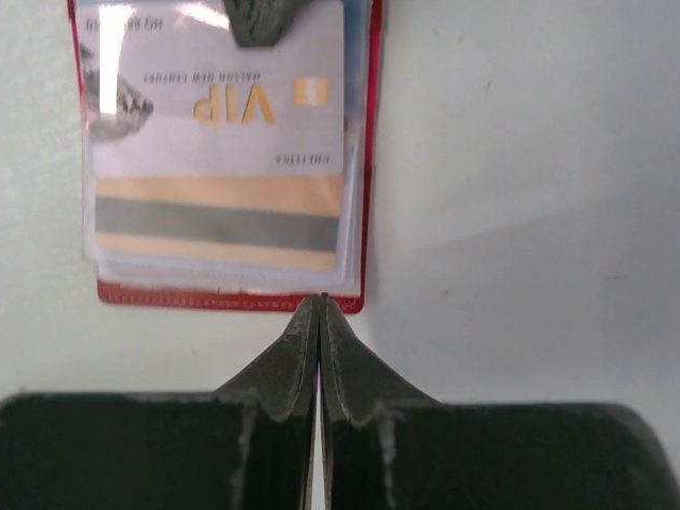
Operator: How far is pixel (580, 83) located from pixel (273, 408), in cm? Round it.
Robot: 16
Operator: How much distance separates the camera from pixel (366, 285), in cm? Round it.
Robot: 18
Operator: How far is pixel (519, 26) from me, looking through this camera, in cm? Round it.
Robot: 16
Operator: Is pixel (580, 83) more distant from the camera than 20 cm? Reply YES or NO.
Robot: NO.
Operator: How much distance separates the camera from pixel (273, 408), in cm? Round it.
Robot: 7
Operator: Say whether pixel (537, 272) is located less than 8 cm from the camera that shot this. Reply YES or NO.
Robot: NO.
